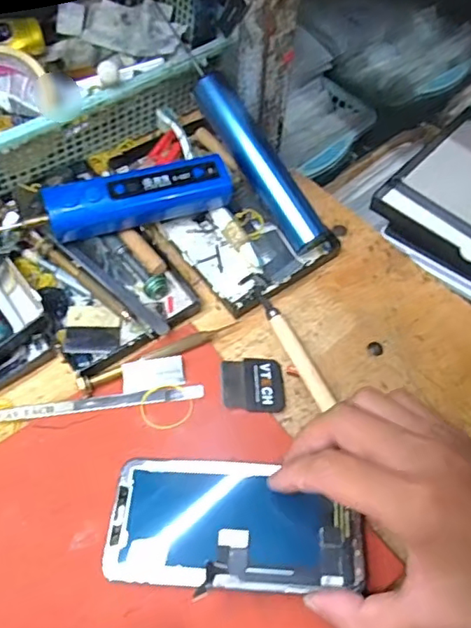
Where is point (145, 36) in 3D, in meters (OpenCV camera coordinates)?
(-0.081, -0.247, 0.486)

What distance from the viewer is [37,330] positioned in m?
0.37

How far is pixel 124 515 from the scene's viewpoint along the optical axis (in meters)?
0.31

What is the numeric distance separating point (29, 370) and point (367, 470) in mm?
231

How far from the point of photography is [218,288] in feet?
1.31

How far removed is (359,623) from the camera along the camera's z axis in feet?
0.85

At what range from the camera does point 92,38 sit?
1.602ft

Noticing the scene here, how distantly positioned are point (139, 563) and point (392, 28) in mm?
719

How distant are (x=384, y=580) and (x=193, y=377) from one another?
0.16 metres

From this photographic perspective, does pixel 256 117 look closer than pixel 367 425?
No

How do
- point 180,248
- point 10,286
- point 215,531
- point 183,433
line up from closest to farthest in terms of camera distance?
point 215,531 < point 183,433 < point 10,286 < point 180,248

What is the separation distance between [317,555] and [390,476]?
7.5 cm

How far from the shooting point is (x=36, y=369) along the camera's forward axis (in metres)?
0.37

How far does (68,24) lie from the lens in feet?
1.57

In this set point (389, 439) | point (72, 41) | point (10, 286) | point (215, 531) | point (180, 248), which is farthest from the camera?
point (72, 41)

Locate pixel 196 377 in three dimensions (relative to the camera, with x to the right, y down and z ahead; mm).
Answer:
(-26, 42, 359)

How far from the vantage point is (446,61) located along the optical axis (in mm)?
690

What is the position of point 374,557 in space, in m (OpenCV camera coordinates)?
(0.076, 0.134, 0.299)

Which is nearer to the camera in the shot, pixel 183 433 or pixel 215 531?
pixel 215 531

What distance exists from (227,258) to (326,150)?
0.897 feet

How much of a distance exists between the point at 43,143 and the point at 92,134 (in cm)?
4.4

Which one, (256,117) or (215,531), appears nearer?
(215,531)

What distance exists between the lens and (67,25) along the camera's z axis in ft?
1.57
